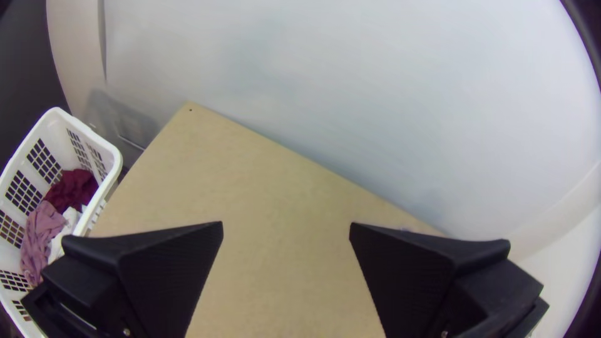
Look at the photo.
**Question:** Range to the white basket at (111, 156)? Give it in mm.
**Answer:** around 368 mm

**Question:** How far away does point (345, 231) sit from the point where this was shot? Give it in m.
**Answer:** around 0.489 m

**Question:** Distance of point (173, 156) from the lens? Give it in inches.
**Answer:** around 16.7 in

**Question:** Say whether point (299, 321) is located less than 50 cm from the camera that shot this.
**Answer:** yes

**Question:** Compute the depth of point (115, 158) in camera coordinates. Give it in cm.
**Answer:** around 36.0 cm

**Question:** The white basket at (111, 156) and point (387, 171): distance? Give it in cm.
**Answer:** around 69.1 cm

